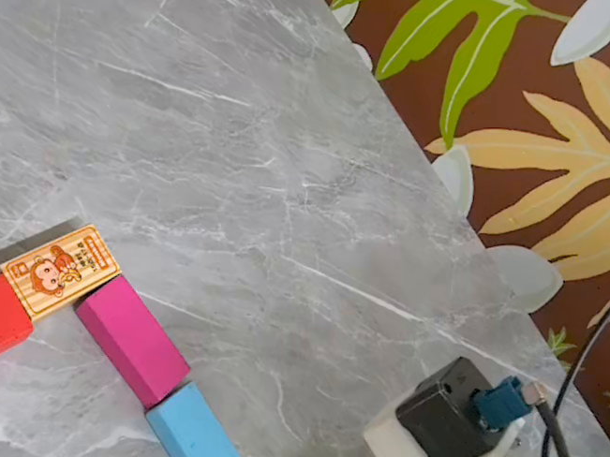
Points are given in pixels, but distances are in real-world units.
[request] Give me the direct distance from the point at (x=164, y=259) to the point at (x=141, y=240).
[reply] 1.7 centimeters
[request] closer to camera: the point at (x=400, y=331) or the point at (x=76, y=222)?
[reply] the point at (x=76, y=222)
[request] Please determine how far apart the point at (x=400, y=370) and the point at (x=400, y=331) are.
[reply] 3.0 centimeters
[request] Guess how far the point at (x=164, y=259) is from the lens.
[reply] 35.8 centimeters
